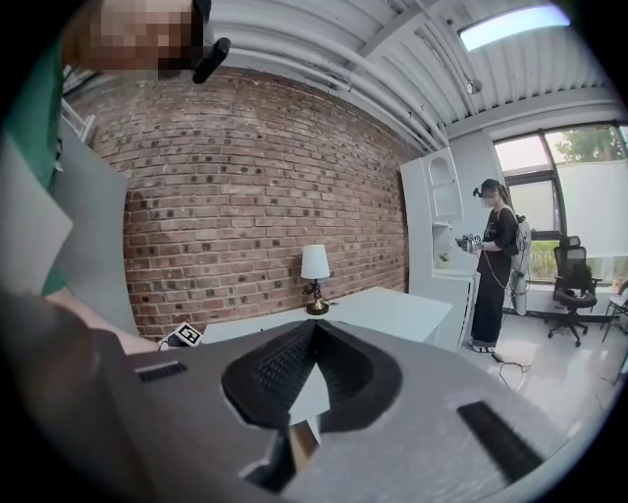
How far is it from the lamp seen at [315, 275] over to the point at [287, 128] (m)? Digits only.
0.973
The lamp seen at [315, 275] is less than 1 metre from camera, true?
yes
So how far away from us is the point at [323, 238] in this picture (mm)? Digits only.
957
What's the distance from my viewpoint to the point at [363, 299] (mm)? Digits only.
932
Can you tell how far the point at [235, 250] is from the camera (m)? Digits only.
0.706
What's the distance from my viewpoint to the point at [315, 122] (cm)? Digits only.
93.6
